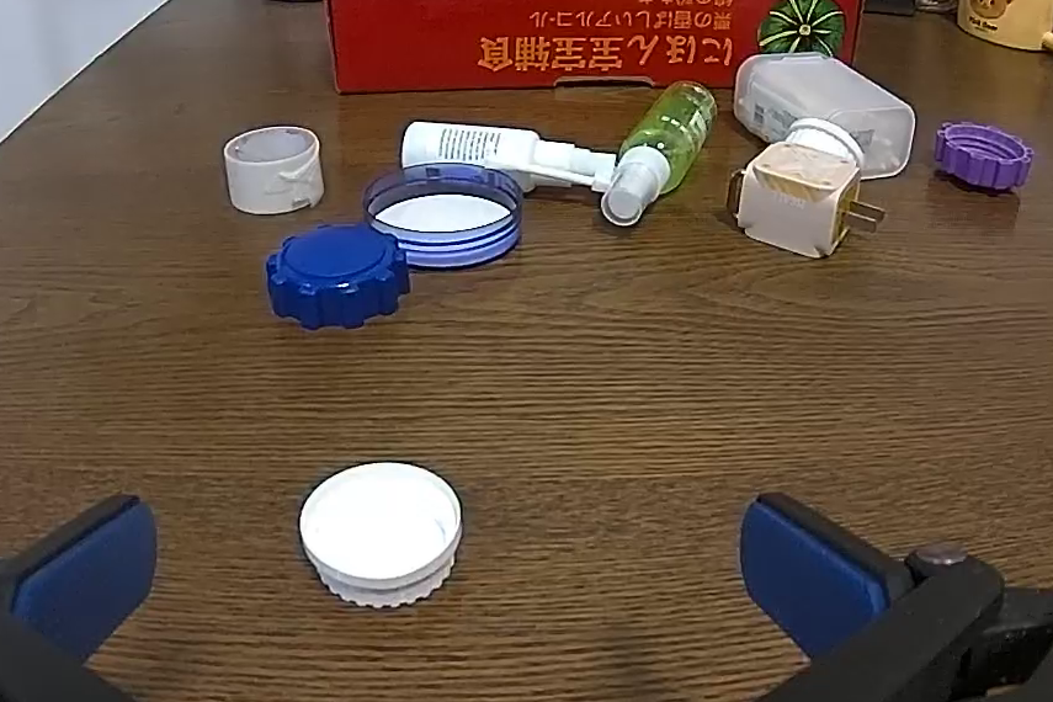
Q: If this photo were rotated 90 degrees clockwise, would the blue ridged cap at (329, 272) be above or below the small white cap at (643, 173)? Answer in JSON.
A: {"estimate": "above"}
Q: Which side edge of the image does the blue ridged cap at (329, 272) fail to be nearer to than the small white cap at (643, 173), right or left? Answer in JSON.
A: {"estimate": "right"}
